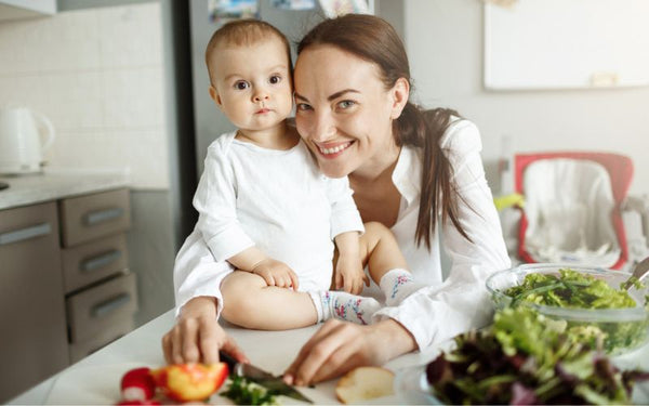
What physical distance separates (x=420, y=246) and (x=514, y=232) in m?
1.45

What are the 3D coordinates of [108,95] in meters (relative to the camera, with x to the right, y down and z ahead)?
(-0.83, -0.41, 2.05)

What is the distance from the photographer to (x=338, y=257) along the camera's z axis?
0.92 metres

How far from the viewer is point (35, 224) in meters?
1.67

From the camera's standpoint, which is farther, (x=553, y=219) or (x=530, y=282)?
(x=553, y=219)

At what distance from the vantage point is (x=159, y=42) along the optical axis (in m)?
1.92

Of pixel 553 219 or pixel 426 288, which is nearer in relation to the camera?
pixel 426 288

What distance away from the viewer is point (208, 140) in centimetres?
183

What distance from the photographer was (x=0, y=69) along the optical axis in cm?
220

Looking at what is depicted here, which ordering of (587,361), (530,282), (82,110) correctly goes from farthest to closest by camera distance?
(82,110), (530,282), (587,361)

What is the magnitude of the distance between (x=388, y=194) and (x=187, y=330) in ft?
1.87

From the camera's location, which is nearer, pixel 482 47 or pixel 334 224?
pixel 334 224

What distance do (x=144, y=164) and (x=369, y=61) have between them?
1.41 m

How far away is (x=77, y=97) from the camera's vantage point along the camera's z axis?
82.4 inches

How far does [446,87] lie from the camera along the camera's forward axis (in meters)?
2.34

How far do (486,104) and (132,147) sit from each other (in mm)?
1615

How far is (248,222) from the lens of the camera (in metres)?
0.83

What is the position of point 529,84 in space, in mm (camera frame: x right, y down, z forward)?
(999, -575, 2607)

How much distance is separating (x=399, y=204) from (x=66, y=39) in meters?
1.65

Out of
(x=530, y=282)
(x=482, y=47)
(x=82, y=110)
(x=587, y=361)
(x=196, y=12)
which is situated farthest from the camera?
(x=482, y=47)

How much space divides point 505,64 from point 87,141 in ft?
6.24

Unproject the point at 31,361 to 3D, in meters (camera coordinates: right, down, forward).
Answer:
(-0.94, 0.51, 1.71)

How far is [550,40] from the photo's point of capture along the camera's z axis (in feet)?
8.57
